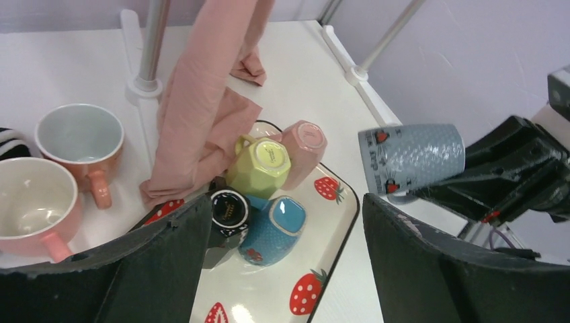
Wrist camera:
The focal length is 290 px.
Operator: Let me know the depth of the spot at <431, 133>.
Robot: 26.0 cm.
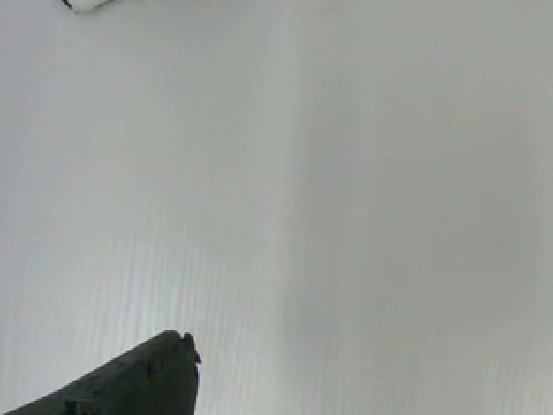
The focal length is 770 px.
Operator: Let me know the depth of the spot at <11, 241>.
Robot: 39.1 cm.
